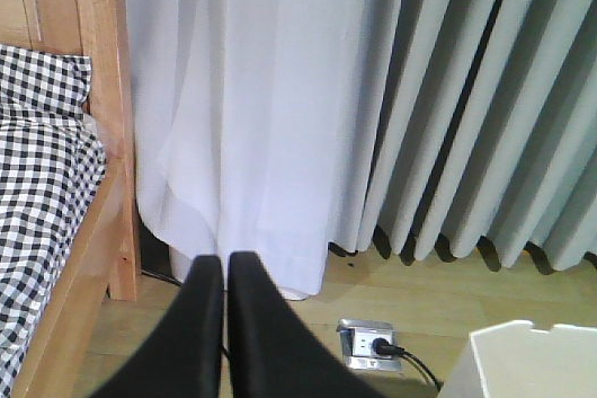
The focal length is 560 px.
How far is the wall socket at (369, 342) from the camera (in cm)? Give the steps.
Actual size ≈ 10.2 cm
Edges: (368, 368), (370, 320)
Size in the image = √((370 − 368)² + (368 − 320)²) = 48 px
Depth = focal length × actual size ÷ size in the image = 560 × 10.2 ÷ 48 = 119.0 cm
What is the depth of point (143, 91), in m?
1.055
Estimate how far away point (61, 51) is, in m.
0.943
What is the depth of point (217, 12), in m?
0.939
